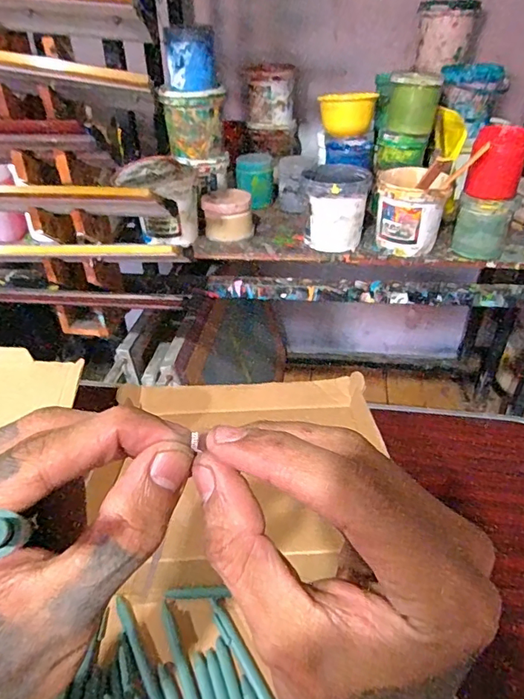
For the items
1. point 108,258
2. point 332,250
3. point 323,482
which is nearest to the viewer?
point 323,482

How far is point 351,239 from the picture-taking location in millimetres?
860

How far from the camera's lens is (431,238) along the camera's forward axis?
83.8 centimetres

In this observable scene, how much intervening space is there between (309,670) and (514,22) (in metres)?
1.342

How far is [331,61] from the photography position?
3.729 ft

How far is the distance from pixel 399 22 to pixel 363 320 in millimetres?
825

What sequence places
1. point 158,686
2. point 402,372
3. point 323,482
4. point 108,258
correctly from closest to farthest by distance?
point 323,482
point 158,686
point 108,258
point 402,372

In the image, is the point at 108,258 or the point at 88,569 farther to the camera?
the point at 108,258

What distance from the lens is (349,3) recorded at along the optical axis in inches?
41.69

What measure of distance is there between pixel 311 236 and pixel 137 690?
0.705 metres

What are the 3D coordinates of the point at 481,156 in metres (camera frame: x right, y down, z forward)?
(0.341, -0.300, 0.745)

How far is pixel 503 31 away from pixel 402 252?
0.661 meters

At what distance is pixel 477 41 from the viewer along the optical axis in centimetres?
110.0

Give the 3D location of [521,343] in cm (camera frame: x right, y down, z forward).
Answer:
(65.0, -1.4, 120.1)

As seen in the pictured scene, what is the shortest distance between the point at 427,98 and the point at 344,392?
1.858ft

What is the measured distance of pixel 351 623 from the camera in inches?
5.81

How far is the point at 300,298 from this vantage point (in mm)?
823

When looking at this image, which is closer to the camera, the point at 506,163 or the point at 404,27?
the point at 506,163

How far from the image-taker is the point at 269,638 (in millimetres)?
148

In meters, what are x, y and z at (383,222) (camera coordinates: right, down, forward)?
(0.211, -0.221, 0.831)

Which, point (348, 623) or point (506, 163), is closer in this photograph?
point (348, 623)

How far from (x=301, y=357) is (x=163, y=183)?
924 mm

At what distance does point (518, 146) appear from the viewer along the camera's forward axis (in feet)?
2.379
